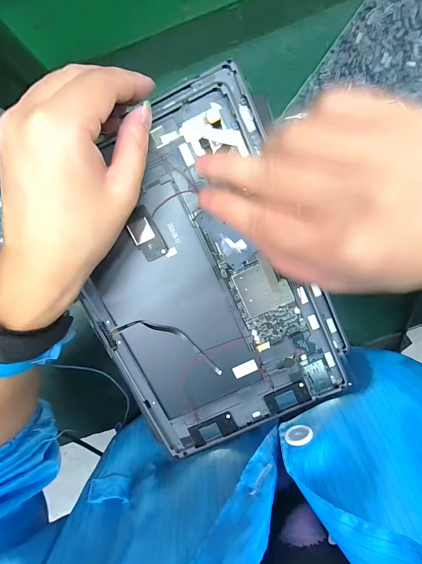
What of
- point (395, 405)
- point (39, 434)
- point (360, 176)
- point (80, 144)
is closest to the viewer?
point (360, 176)

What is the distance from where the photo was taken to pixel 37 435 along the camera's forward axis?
0.748ft

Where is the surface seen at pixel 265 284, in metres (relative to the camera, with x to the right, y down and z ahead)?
(0.043, 0.002, 0.214)

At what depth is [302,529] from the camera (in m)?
0.15

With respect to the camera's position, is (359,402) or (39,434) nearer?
(359,402)

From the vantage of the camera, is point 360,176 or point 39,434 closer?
point 360,176

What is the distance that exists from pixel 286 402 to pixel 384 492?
0.288ft

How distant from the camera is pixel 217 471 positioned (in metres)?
0.20

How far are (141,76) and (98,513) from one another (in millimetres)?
303

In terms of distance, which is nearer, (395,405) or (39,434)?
(395,405)

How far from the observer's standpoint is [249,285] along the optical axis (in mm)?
214

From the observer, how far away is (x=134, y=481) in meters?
0.23

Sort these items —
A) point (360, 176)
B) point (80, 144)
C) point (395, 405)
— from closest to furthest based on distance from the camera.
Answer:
point (360, 176)
point (80, 144)
point (395, 405)

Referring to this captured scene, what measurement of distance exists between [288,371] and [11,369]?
20.2cm

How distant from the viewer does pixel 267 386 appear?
232mm

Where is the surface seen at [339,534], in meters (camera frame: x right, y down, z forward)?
(0.065, 0.127, 0.136)

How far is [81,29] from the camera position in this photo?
11.60 inches

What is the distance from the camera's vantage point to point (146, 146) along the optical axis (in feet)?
0.55

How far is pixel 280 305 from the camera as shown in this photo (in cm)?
21.8

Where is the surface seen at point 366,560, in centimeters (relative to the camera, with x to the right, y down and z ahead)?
(7.3, 13.0, 12.6)

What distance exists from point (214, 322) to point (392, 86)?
29.1 cm

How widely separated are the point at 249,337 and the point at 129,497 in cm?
16.4

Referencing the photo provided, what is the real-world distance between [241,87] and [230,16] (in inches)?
5.38
